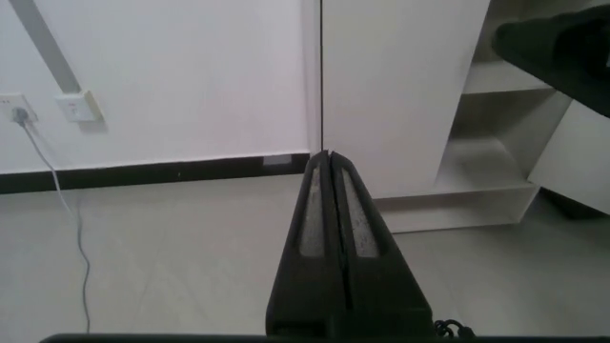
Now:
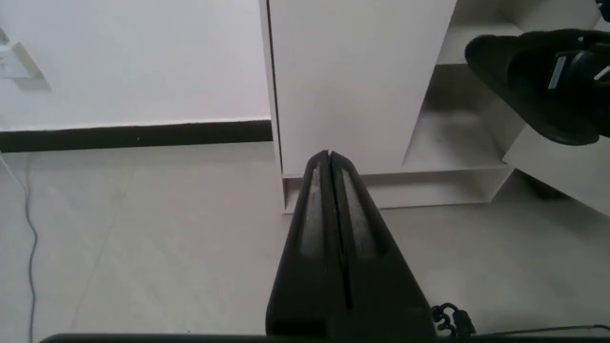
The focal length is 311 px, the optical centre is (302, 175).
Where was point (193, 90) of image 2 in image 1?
[234, 128]
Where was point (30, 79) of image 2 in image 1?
[94, 122]
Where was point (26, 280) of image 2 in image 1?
[80, 306]
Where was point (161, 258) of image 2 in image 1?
[207, 283]
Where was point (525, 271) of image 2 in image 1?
[564, 288]
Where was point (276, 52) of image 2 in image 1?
[326, 87]
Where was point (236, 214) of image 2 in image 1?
[276, 240]
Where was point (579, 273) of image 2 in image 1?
out of view
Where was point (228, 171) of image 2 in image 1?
[265, 201]
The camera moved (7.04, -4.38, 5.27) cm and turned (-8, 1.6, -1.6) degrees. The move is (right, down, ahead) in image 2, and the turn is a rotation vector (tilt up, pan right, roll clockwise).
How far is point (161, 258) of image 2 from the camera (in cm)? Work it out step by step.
Same point in image 1: (207, 283)
Lens distortion: small
Without the rotation = (207, 283) rotated by (8, -1.6, 1.6) degrees = (199, 234)
Parallax in x = 199 - 161 = 38 px
Pixels from centre = 199 - 302 = -103 px
Depth = (focal length * move right - pixels from centre * move ahead) / parallax = (311 * 7.04 - (-103) * 5.27) / 38 = (2189.44 - (-542.81)) / 38 = 2732.25 / 38 = 71.9 cm
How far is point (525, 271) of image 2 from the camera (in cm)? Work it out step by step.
Same point in image 1: (564, 288)
Lens distortion: too large to triangulate
Depth by eye ~ 70.9 cm
